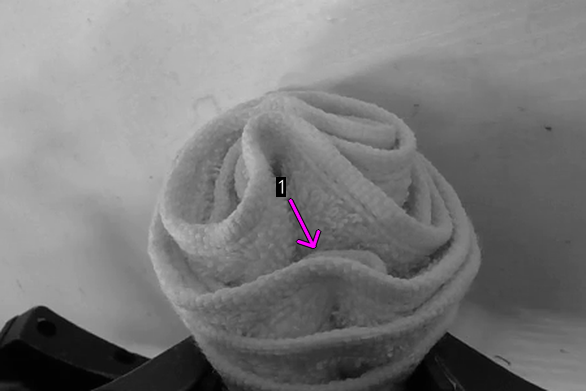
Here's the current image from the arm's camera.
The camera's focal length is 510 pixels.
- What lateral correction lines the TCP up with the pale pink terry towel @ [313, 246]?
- left: 0.2 centimetres
